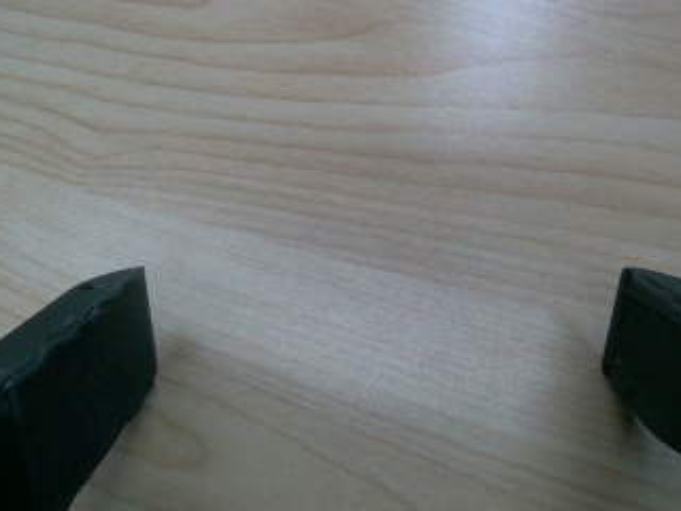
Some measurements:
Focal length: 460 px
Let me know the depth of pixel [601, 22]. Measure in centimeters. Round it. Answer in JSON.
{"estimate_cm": 14}

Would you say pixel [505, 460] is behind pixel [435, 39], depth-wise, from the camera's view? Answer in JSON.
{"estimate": false}

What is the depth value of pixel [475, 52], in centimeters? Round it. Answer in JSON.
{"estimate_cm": 14}

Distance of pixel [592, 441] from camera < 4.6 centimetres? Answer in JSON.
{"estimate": false}

